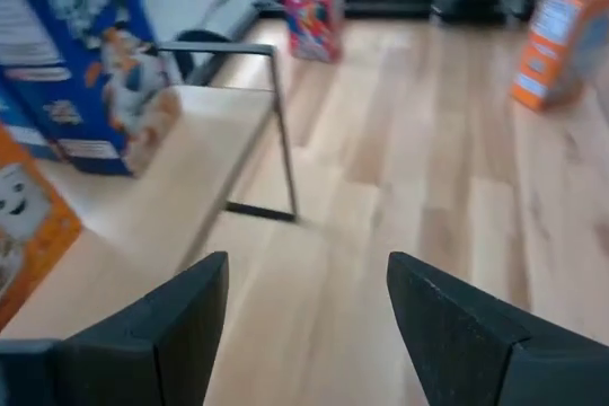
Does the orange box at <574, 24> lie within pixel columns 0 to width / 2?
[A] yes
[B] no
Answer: B
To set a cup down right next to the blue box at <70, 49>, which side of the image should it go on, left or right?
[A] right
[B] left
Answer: B
